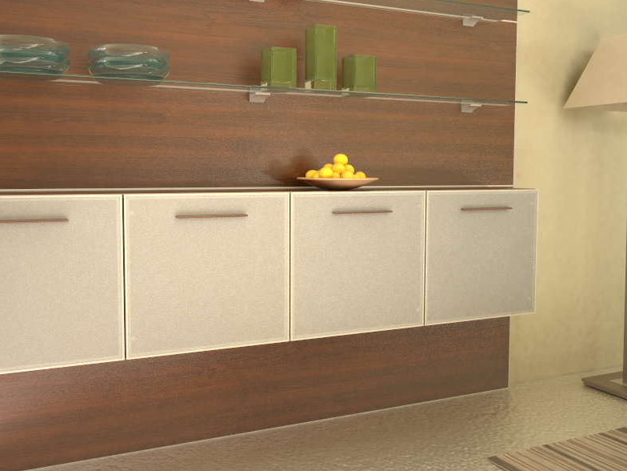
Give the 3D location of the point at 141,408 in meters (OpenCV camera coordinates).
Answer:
(-0.68, 0.69, 2.83)

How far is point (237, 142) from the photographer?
291cm

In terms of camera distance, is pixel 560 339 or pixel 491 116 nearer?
pixel 491 116

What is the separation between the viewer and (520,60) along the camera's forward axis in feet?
11.7

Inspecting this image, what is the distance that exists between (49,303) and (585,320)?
113 inches

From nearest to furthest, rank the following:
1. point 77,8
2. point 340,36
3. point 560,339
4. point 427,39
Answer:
point 77,8 < point 340,36 < point 427,39 < point 560,339

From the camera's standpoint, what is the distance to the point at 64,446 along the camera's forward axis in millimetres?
2716

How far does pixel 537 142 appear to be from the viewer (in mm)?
3665

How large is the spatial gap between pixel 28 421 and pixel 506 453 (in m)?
1.84

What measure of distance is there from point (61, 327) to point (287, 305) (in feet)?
2.66

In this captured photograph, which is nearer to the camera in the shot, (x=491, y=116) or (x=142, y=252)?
(x=142, y=252)

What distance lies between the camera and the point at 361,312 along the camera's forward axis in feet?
9.32

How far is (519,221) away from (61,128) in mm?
1954

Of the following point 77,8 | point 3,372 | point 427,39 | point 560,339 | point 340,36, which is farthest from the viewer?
point 560,339

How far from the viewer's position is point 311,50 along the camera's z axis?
9.27 feet

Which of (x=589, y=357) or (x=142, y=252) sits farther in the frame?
(x=589, y=357)

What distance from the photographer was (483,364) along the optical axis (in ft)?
11.7

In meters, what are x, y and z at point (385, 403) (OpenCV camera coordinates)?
(0.34, 0.78, 3.34)

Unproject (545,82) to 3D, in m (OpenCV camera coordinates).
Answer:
(1.21, -0.80, 3.66)

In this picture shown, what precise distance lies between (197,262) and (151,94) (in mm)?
708

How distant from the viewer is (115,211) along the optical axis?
238 cm

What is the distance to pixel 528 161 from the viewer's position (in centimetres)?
365

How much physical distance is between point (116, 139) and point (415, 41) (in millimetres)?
1436
